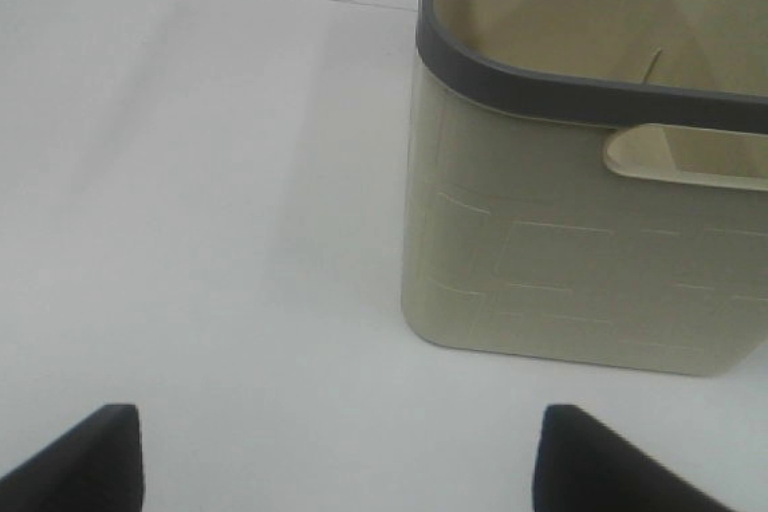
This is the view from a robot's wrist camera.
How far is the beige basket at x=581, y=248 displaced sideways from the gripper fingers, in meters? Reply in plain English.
To be in line with the beige basket at x=581, y=248, the fingertips should slide 0.122 m to the right.
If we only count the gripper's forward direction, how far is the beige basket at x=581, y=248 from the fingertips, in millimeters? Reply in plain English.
Counting only the direction the gripper points, the beige basket at x=581, y=248 is ahead of the jaw tips by 209 mm.
